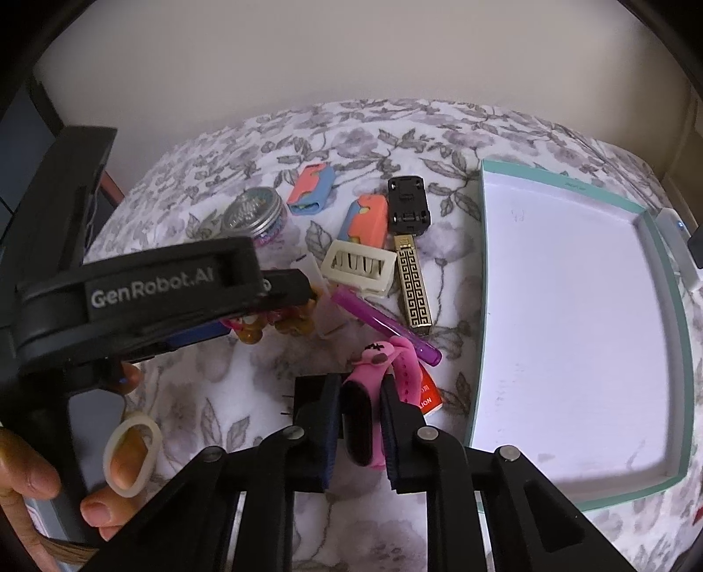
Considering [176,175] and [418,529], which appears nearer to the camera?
[418,529]

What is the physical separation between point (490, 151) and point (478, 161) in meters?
0.036

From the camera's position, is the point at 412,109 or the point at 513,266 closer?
the point at 513,266

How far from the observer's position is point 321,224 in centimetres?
26.1

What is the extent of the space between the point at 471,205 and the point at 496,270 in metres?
0.081

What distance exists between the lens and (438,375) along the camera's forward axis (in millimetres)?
175

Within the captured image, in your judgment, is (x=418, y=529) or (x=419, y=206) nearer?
(x=418, y=529)

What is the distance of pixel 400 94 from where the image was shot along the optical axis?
0.379 m

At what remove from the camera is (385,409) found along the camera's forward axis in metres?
0.094

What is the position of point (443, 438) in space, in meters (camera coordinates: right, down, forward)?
(0.027, 0.039, 0.073)

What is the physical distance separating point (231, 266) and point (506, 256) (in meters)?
0.210

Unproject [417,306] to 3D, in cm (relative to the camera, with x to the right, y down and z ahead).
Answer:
(4.1, -0.3, 18.0)

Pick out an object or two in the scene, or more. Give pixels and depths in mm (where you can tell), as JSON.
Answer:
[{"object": "purple stick", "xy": [382, 326], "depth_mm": 165}, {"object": "gold patterned lighter", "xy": [413, 286], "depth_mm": 187}, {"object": "pink smart band", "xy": [374, 396]}]

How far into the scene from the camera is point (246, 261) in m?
0.071

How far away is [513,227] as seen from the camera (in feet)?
0.694

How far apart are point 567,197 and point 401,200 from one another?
0.193 metres

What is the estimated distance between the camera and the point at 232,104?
48.6 centimetres

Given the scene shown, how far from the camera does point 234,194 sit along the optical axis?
1.053 feet
